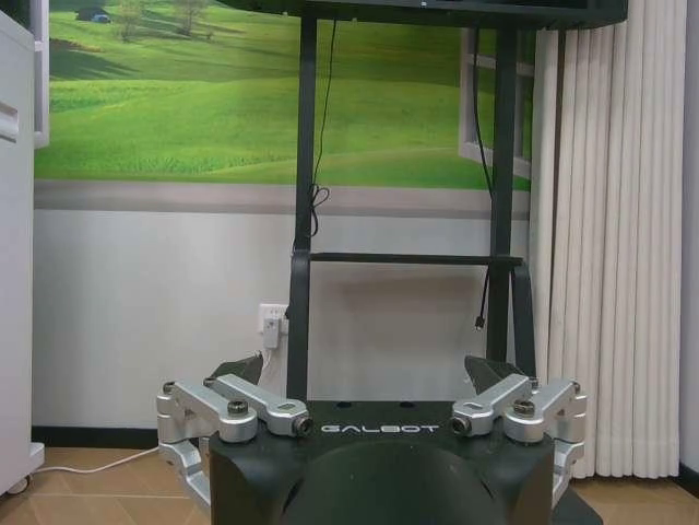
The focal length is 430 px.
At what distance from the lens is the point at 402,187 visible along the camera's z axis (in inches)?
48.34

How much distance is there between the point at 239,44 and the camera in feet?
3.954

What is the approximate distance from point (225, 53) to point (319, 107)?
308mm

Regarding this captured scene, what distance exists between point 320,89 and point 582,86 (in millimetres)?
688

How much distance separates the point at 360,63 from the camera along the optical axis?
121.0 centimetres

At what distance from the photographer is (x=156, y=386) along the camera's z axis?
47.22 inches

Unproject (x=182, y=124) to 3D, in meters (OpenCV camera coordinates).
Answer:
(-0.458, -0.405, 1.212)

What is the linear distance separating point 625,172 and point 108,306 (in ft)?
4.767

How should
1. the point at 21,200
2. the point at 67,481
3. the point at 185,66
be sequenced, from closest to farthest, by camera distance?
the point at 21,200
the point at 67,481
the point at 185,66

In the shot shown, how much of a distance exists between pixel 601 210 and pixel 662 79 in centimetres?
36.3

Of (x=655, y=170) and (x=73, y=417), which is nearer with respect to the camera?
(x=655, y=170)

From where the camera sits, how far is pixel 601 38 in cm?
107.5

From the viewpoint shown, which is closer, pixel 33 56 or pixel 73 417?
pixel 33 56

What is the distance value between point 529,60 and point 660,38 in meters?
0.303

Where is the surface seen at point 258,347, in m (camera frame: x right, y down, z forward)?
(-0.248, 0.234, 1.240)

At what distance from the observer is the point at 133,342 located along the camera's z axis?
123.9cm

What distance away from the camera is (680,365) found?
1.119 m

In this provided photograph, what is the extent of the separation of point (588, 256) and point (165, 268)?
1.149 m

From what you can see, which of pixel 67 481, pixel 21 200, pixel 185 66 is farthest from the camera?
pixel 185 66

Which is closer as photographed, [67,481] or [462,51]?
[67,481]

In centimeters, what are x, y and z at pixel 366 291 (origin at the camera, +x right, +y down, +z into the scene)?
(6.5, 7.2, 123.7)

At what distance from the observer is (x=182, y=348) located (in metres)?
1.241

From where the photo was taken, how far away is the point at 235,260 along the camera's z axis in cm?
123.1
